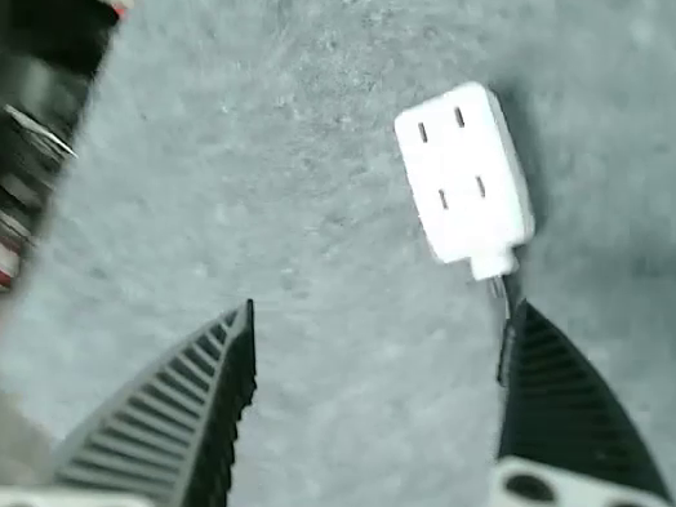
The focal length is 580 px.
1. Let's figure out how wide the white outlet block at (465,191) is.
Around 3.3 cm across.
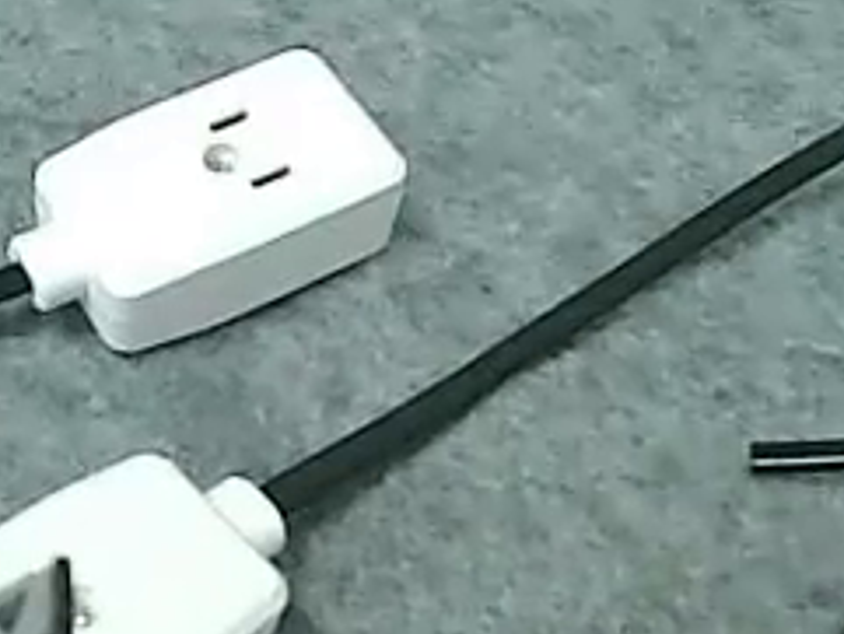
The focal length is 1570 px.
2. Let's figure out how wide the single-socket outlet at (211,197) is.
Around 3.3 cm across.
